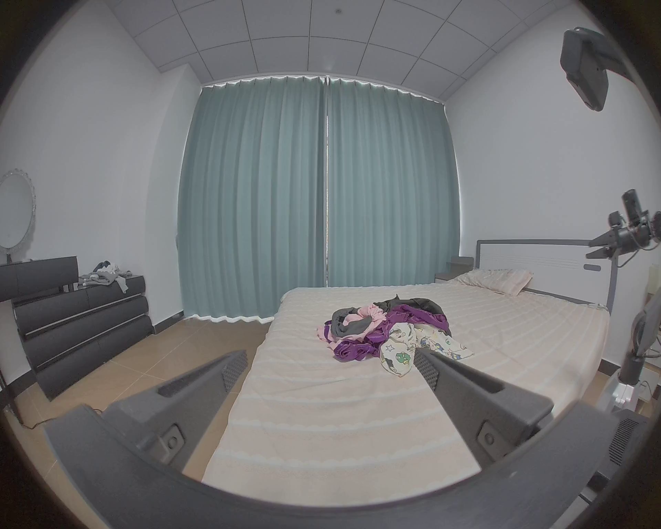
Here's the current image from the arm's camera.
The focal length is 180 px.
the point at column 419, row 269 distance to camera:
1.91 m
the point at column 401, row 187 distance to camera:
1.80 m
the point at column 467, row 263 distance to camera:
1.75 m
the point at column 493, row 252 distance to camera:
1.43 m
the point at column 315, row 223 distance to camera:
1.71 m
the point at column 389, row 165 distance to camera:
1.76 m
